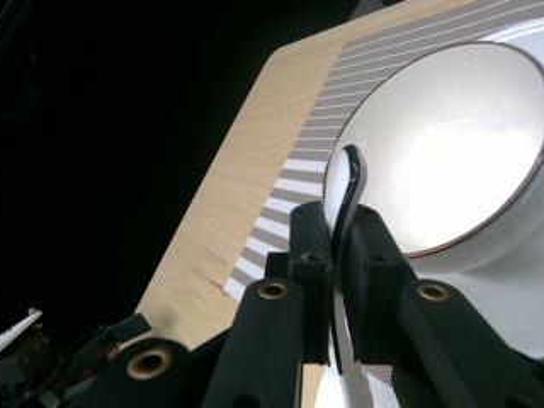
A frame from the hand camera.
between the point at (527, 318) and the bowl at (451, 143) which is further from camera the bowl at (451, 143)
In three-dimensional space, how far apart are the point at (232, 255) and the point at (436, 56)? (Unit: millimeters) about 276 millimeters
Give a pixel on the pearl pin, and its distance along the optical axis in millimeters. The camera can't see the pearl pin from here.
